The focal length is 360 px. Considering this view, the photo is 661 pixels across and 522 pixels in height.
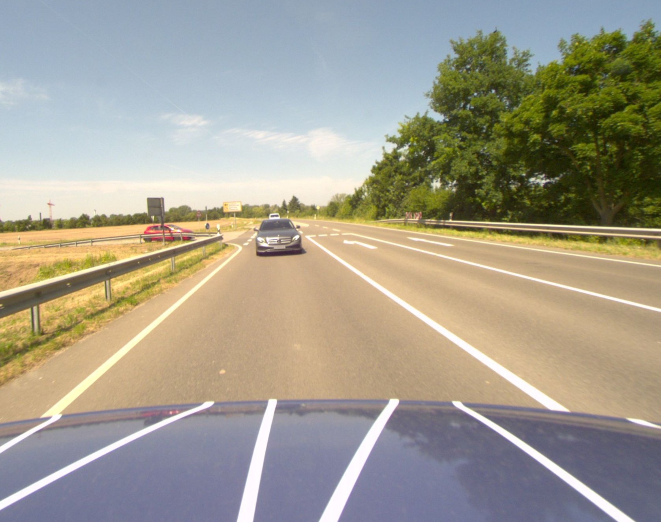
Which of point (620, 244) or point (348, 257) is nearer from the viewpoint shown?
point (348, 257)

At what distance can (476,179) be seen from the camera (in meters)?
23.4

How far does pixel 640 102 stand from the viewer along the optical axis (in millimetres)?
13909

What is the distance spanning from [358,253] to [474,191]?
14005 mm

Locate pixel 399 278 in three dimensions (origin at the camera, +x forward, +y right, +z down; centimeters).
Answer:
(940, 159, 40)

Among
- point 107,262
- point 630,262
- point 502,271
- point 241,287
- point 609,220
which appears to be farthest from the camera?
point 107,262

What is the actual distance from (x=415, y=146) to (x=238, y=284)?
66.7 ft

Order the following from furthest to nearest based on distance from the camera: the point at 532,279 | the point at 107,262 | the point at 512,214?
the point at 512,214, the point at 107,262, the point at 532,279

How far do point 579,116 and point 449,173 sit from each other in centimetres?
892

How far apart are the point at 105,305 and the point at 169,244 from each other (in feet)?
65.3

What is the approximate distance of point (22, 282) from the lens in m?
18.6

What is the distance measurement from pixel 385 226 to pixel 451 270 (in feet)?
76.8

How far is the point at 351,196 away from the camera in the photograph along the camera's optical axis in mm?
62657

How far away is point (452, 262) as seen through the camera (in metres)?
11.8

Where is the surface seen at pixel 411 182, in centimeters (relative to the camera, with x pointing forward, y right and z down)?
(4215, 874, -906)

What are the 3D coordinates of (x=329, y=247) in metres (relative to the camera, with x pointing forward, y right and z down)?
(17.45, -0.21, -0.67)

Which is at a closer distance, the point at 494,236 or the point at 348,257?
the point at 348,257

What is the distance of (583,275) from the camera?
950 centimetres

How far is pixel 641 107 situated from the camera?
13.9 meters

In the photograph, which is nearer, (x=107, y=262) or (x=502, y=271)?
(x=502, y=271)

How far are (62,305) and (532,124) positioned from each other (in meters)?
17.5

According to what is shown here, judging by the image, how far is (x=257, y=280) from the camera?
369 inches

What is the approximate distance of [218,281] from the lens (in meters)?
9.42
